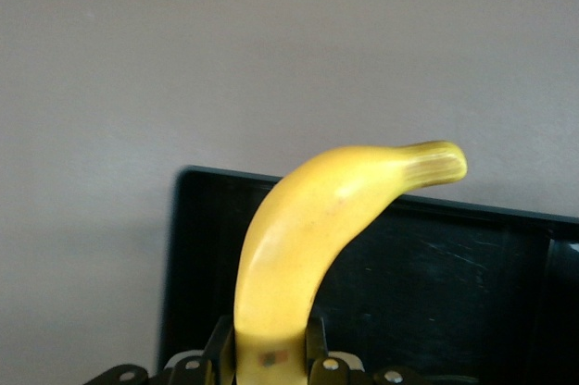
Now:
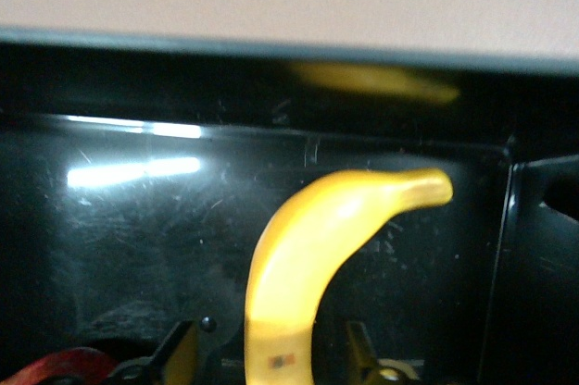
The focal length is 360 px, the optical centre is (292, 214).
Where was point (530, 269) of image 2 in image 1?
[562, 297]
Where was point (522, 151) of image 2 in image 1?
[559, 232]
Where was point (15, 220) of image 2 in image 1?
hidden
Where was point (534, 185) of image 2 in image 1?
[566, 251]
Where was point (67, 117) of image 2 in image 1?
hidden
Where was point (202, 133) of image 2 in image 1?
hidden
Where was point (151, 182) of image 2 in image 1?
hidden
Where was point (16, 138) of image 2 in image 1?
hidden
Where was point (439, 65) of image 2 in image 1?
[534, 217]
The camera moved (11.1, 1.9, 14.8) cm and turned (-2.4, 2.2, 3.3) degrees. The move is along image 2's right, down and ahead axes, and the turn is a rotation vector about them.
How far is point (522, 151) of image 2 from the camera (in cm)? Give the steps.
In image 1: (559, 232)
Lens distortion: small
With the camera's turn undone = (559, 232) rotated by (2.4, -2.2, -3.3) degrees = (538, 202)
Parallax in y = 202 - 151 = 51 px
Pixels from centre = 202 - 214 = -12 px
Depth = (focal length × move down - pixels from centre × move ahead) / parallax = (360 × 1.9 - (-12) × 14.8) / 51 = (684 - (-177.6)) / 51 = 861.6 / 51 = 16.9 cm
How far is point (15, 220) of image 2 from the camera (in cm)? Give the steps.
In image 1: hidden, so can't triangulate
Depth by eye ≈ 20.1 cm
